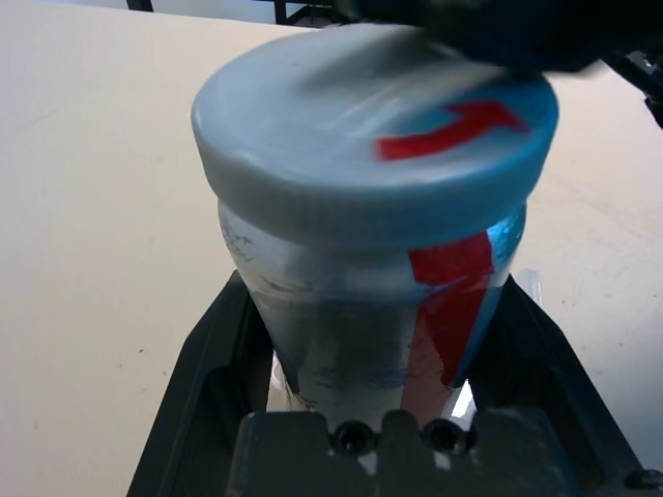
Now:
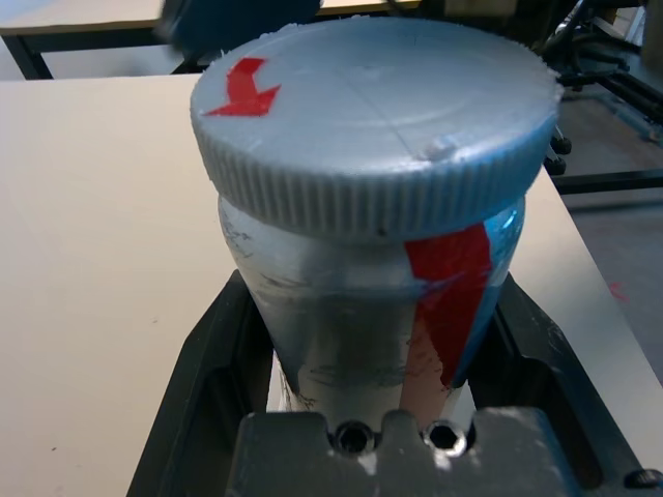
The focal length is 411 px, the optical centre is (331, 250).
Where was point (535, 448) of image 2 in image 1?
on the gripper
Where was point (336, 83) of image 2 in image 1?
moved
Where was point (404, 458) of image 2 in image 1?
on the gripper
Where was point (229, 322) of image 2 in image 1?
on the gripper
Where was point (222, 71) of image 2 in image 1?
moved
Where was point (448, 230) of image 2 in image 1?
on the gripper
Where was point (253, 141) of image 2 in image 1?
moved
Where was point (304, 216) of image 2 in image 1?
on the gripper
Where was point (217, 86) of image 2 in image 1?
moved
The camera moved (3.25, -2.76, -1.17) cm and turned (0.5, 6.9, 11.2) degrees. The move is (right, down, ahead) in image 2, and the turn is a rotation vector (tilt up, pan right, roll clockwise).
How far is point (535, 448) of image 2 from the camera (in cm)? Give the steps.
Same point in image 1: it moves with the camera, so can't triangulate
Estimated depth ≈ 6.2 cm
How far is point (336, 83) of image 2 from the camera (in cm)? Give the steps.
Same point in image 1: it moved, so can't triangulate
Estimated depth ≈ 7.1 cm
